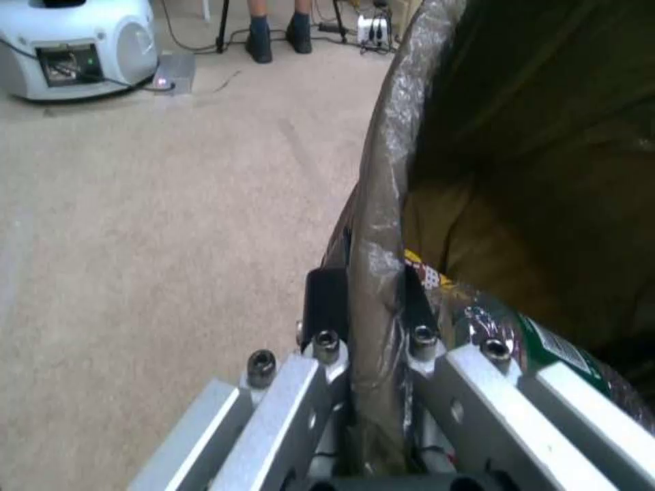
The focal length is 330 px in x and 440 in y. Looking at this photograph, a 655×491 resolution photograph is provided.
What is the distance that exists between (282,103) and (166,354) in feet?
3.050

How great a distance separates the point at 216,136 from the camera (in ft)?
3.768

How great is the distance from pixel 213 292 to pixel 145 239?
0.231 meters

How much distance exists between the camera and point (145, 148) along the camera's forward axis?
1067 millimetres

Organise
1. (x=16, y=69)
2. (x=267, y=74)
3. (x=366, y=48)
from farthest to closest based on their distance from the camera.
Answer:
(x=366, y=48) > (x=267, y=74) > (x=16, y=69)

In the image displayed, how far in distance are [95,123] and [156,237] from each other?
0.581 metres

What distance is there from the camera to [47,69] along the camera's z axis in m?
1.134

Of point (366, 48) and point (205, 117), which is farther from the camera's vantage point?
point (366, 48)

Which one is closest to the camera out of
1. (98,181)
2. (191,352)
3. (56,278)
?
(191,352)

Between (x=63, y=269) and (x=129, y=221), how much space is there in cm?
16.4

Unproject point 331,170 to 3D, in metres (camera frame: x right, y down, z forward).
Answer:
(0.014, -0.177, 1.058)

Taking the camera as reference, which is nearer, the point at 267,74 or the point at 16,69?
the point at 16,69

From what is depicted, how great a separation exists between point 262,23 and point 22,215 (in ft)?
3.718

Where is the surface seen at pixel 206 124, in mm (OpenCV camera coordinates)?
(-426, -321, 1193)

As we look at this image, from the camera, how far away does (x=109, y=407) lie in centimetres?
56.2

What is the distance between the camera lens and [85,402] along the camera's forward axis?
566 millimetres

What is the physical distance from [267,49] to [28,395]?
1404mm

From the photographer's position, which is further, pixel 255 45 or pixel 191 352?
pixel 255 45

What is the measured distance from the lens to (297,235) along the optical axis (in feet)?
2.815

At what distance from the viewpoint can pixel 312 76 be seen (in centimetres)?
154.7

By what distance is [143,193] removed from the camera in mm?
925

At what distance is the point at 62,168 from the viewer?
968mm

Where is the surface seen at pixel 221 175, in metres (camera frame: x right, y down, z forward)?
(-0.313, -0.156, 1.002)
